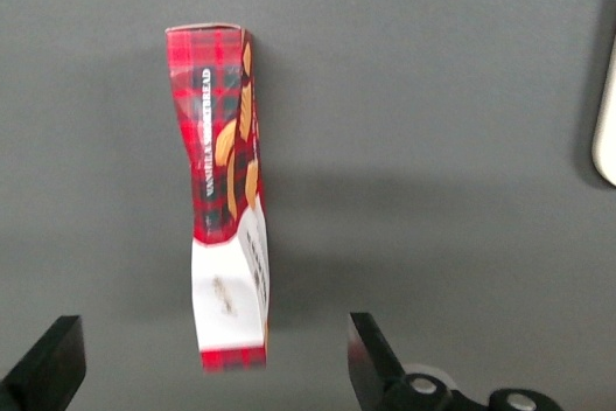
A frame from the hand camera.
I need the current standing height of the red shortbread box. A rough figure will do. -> 11 cm
